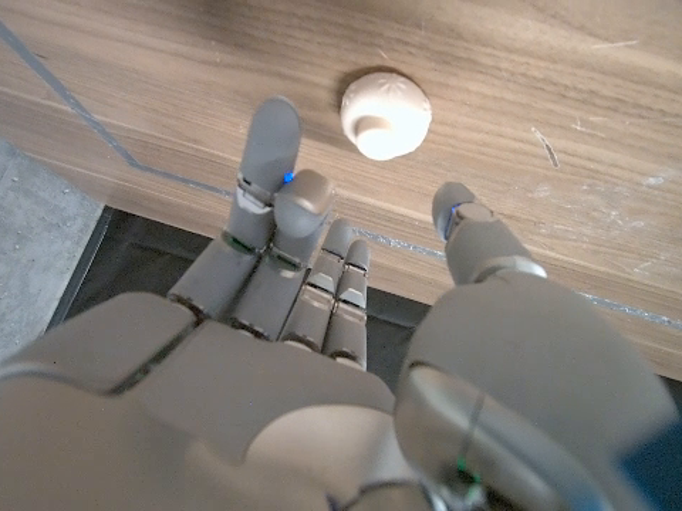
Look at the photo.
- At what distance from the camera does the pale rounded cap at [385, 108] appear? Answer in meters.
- Roughly 0.160 meters
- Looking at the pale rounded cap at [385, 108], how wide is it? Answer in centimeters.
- Roughly 4.7 centimeters
